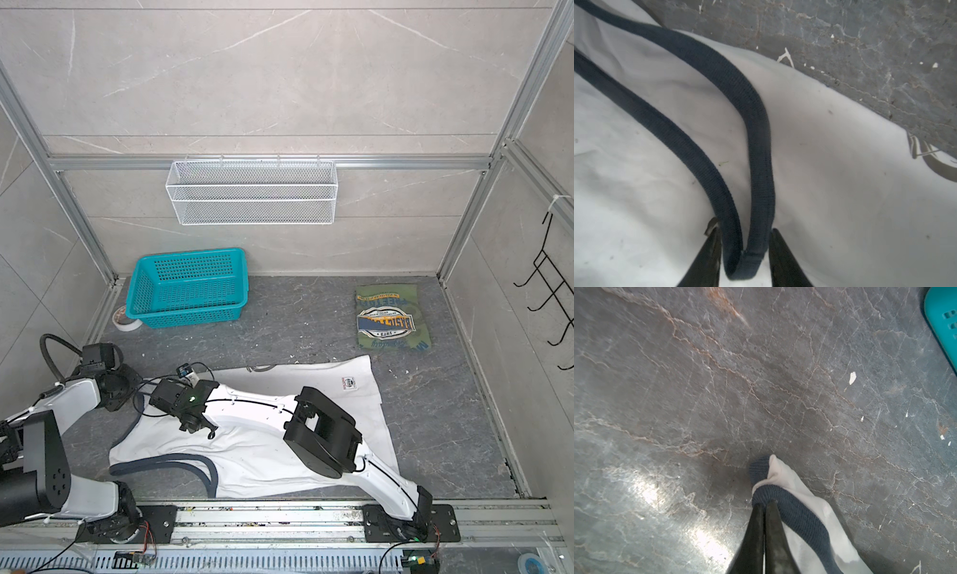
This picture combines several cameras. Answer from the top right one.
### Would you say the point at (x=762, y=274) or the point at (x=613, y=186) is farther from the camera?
The point at (x=762, y=274)

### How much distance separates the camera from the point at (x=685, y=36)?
11.1 centimetres

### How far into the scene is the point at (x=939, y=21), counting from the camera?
18.1 centimetres

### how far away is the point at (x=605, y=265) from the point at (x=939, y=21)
33.9 centimetres

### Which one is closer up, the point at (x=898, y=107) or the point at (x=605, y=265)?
The point at (x=605, y=265)

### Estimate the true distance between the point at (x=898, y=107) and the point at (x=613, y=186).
23.6 centimetres

